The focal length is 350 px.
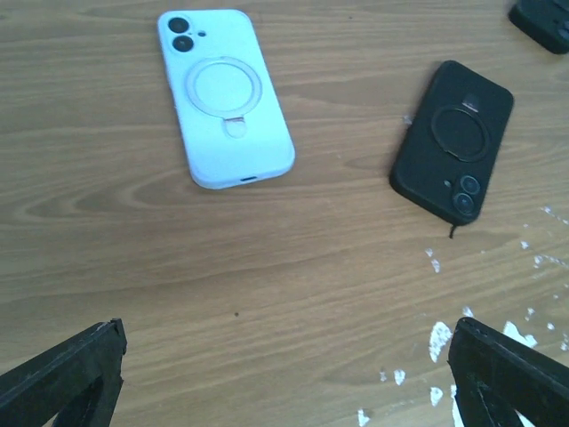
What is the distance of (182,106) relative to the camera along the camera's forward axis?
25.0 cm

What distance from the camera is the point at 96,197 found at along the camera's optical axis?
23.0 centimetres

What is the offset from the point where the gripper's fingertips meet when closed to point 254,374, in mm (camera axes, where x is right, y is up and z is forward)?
(-18, -62, 117)

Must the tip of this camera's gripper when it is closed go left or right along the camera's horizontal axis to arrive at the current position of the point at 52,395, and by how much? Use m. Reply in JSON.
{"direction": "left", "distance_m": 0.046}

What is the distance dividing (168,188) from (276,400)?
0.155m

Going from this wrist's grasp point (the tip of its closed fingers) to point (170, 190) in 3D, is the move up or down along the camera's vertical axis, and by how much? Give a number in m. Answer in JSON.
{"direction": "up", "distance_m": 0.052}

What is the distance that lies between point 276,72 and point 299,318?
0.197 metres

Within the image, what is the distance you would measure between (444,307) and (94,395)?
23.2 cm

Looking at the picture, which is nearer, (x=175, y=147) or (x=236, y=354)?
(x=236, y=354)

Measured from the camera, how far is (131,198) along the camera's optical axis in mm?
234

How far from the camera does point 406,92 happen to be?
30.8cm

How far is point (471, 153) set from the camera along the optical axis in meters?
0.284

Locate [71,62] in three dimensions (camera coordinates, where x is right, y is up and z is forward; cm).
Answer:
(-15.9, 11.6, 25.9)

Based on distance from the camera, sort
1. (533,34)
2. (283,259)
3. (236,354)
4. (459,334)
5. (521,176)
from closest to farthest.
(459,334) → (236,354) → (283,259) → (521,176) → (533,34)

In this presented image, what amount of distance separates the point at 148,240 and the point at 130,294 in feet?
0.116

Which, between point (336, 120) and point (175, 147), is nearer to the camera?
point (175, 147)

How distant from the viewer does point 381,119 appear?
29.3cm

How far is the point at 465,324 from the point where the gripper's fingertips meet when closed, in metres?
0.047

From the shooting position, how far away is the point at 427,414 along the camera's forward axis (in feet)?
0.730

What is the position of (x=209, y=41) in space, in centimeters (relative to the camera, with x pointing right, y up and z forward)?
(-5.8, 13.8, 27.2)

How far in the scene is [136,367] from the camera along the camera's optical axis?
202 millimetres

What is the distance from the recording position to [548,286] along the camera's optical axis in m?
0.269

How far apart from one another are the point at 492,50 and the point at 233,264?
1.096 feet

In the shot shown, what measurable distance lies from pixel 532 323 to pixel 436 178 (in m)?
0.128

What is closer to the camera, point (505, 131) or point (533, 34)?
point (505, 131)

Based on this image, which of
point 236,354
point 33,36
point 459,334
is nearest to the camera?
point 459,334

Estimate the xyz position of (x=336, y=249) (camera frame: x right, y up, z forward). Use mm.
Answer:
(38, -23, 248)
